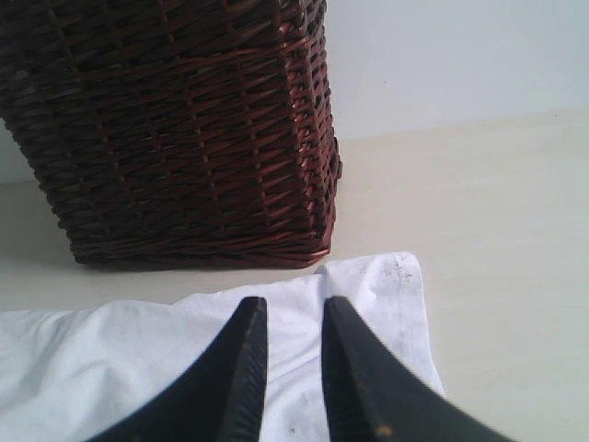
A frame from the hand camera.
What lateral offset do the fingertips have to make up to be aligned with the basket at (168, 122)?
left by 9.9 centimetres
how far is the basket in front of gripper along the direction its pointing
~27.0 centimetres
Up or down, and how much, to bring the fingers in line with the basket in the wrist camera picture?
up by 0.6 centimetres
